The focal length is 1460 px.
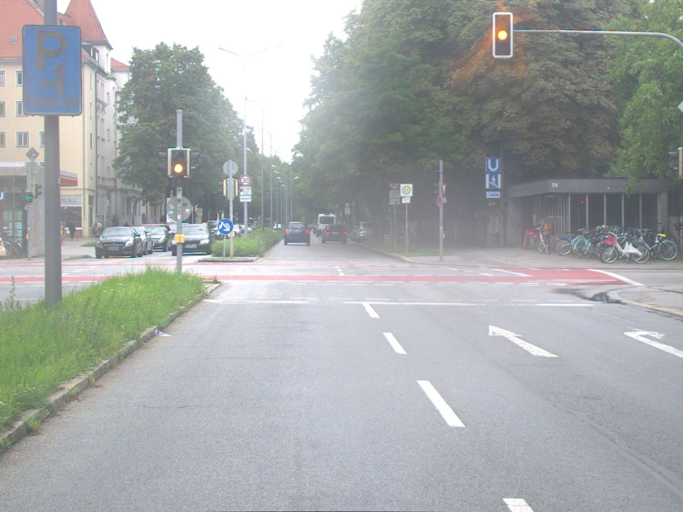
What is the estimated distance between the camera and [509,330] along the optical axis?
68.9 feet

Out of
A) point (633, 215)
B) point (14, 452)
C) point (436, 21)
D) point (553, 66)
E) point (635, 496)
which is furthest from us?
point (436, 21)

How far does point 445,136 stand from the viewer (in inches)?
2779

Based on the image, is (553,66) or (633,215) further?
(553,66)

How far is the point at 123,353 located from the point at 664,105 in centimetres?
3867

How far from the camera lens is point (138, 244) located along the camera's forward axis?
64.6 m

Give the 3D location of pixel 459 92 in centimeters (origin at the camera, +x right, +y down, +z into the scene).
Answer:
(602, -826, 7434)

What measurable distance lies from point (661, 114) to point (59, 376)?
4197cm

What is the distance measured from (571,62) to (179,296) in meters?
51.7

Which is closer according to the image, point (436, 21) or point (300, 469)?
point (300, 469)

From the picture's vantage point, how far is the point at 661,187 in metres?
59.5

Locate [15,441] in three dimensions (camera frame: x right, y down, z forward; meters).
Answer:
(-2.09, 1.18, 9.33)

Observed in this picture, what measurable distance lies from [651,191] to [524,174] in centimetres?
1467

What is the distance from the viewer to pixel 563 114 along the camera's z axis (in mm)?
70290

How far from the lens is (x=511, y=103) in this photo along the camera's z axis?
7032 centimetres

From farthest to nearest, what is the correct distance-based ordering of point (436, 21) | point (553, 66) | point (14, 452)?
point (436, 21)
point (553, 66)
point (14, 452)

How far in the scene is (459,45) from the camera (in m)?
76.1

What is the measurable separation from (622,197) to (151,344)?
4524 centimetres

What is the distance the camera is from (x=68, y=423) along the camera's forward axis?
10912 millimetres

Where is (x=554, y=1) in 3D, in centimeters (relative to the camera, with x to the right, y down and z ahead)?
(1040, -1233, 7161)

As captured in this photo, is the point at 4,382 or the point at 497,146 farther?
the point at 497,146

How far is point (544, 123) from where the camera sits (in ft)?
230

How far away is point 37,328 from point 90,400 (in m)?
2.21
